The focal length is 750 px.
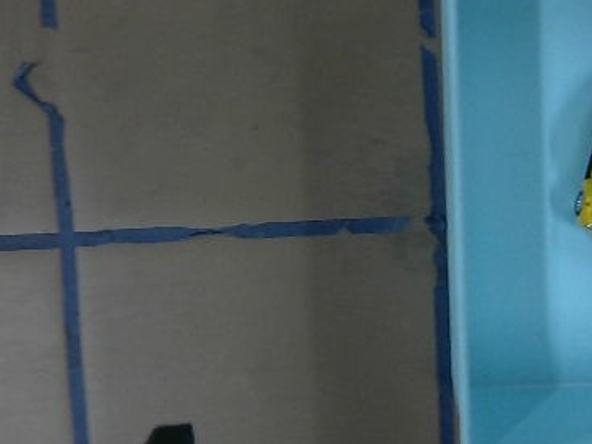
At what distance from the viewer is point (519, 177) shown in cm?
46.3

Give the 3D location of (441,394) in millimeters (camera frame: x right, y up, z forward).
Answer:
(95, -112, 491)

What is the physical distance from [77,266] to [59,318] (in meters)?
0.036

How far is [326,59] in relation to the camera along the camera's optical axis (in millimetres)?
467

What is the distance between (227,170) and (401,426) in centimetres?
20.1

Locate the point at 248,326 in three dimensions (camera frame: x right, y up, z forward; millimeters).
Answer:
(-30, -67, 497)

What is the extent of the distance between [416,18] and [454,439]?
0.274 meters

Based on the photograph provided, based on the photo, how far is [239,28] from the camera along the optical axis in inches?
18.50

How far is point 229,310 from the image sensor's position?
497mm

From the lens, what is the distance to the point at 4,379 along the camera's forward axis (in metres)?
0.517

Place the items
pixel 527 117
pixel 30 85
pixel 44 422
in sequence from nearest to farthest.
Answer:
1. pixel 527 117
2. pixel 30 85
3. pixel 44 422

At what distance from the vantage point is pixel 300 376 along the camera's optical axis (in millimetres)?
499

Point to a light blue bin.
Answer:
(448, 263)

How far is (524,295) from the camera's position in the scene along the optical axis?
0.473m

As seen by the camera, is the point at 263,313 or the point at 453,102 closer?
the point at 453,102

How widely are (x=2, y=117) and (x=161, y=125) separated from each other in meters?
0.101

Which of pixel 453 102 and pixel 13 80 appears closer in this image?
pixel 453 102

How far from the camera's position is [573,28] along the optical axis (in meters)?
0.447
